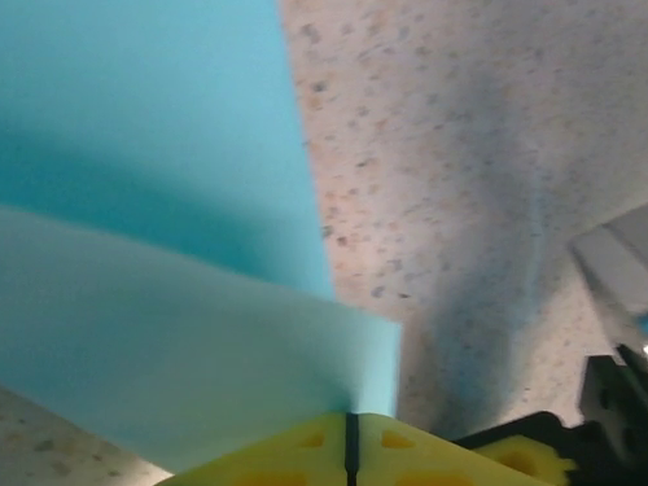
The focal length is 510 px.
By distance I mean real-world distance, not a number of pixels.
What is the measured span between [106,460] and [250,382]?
0.095 feet

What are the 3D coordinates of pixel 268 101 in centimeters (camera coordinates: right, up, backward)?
(-1.1, 2.8, -10.0)

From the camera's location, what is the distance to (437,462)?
0.228 feet

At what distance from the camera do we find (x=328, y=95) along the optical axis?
111mm

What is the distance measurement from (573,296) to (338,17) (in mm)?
194

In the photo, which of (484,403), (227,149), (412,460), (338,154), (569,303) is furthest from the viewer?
(569,303)

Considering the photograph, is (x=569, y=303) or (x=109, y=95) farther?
(x=569, y=303)

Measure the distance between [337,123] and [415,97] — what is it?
0.098 feet

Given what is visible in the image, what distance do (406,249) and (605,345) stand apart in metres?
0.225

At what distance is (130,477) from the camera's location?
9.2 centimetres

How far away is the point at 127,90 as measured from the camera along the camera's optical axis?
3.20 inches

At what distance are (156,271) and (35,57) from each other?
0.037 meters

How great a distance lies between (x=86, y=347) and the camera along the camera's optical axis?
0.268ft

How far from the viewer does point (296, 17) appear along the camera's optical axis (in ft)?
0.334

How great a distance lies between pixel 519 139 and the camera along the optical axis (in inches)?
6.94

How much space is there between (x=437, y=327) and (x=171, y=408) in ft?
0.296

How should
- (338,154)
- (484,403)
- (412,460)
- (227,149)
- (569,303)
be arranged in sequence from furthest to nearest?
(569,303)
(484,403)
(338,154)
(227,149)
(412,460)

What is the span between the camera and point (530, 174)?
18.8 centimetres

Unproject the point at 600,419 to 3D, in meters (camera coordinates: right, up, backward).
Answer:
(0.086, -0.055, -0.150)

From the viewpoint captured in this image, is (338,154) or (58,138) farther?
(338,154)

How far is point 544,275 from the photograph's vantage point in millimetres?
213

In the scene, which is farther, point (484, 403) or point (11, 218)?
point (484, 403)

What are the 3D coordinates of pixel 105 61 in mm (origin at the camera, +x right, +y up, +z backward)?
(-33, 28, -78)
